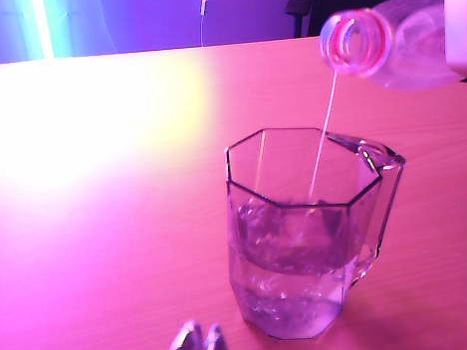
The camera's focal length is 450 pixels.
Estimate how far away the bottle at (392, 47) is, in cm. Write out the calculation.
Real size: about 6.0 cm
Endpoints: (329, 63), (443, 35)
Size in the image = sqrt((443 - 329)^2 + (63 - 35)^2) = 117 px
Depth = focal length * real size / size in the image = 450 * 6.0 / 117 = 23.1 cm
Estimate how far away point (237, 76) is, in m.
0.624
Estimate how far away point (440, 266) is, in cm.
31.5
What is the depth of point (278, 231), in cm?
20.9
